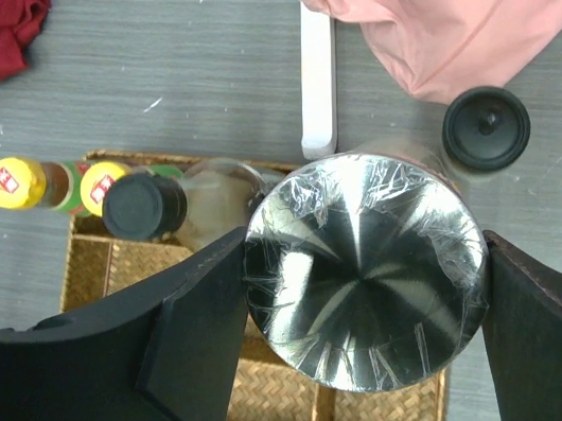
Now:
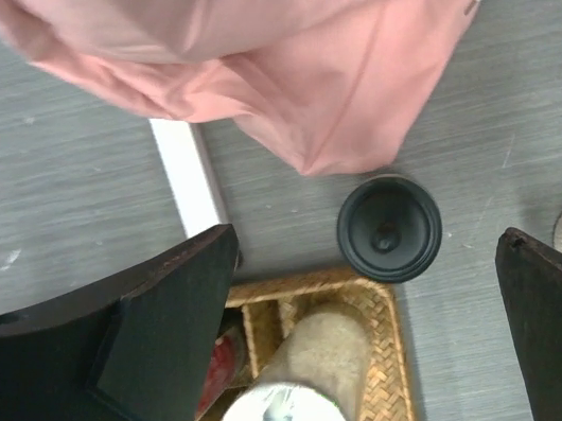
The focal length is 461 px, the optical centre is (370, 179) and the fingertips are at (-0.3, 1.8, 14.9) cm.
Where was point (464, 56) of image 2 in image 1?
out of view
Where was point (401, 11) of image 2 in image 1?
out of view
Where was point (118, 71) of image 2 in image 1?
out of view
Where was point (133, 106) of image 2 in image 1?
out of view
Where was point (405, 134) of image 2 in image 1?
[504, 84]
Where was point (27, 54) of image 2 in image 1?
out of view
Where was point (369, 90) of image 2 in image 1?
[484, 41]
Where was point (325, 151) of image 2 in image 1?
[435, 78]
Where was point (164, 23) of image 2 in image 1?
out of view
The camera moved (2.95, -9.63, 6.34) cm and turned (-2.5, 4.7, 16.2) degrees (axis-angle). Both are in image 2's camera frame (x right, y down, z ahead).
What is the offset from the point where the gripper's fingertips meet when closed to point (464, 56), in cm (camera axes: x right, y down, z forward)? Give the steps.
Match in image 1: out of view, so can't triangulate
Depth: about 36.5 cm
Right of the camera = (x - centre x) * depth / focal length = (464 - 370) * 36.5 / 461 = 7.4 cm
Down from the camera = (y - centre y) * depth / focal length = (56 - 179) * 36.5 / 461 = -9.7 cm
From the fingertips = (right, down, depth) - fingertips = (7.4, -9.7, 36.5) - (-0.3, 1.8, 14.9) = (7.7, -11.5, 21.6) cm
If I closed now, would that point be between the fingertips? no
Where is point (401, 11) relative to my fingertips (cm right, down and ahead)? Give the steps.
Match in image 1: out of view, so can't triangulate
Depth: about 35.1 cm
Right of the camera = (x - centre x) * depth / focal length = (401 - 370) * 35.1 / 461 = 2.4 cm
Down from the camera = (y - centre y) * depth / focal length = (11 - 179) * 35.1 / 461 = -12.8 cm
From the fingertips = (right, down, depth) - fingertips = (2.4, -12.8, 35.1) - (-0.3, 1.8, 14.9) = (2.7, -14.6, 20.2) cm
If I closed now, would that point be between the fingertips? no
